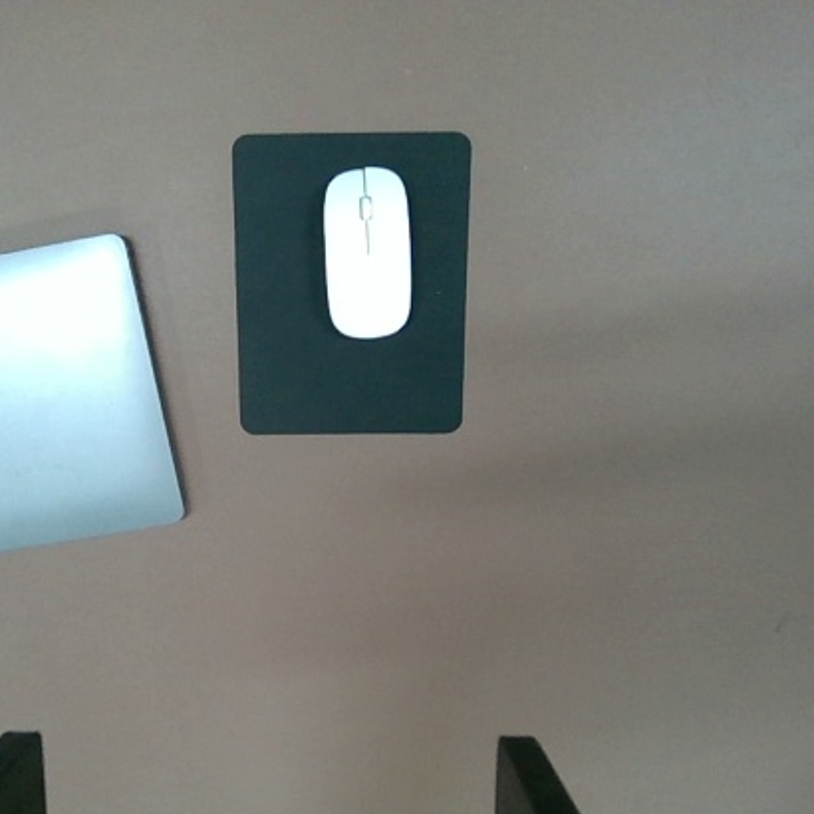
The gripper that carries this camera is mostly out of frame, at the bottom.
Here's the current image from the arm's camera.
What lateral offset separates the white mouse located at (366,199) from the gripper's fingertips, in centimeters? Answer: 4.2 centimeters to the right
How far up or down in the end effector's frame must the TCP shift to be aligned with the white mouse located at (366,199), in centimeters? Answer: 22.2 centimeters up
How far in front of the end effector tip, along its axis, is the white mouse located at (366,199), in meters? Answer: 0.373 meters
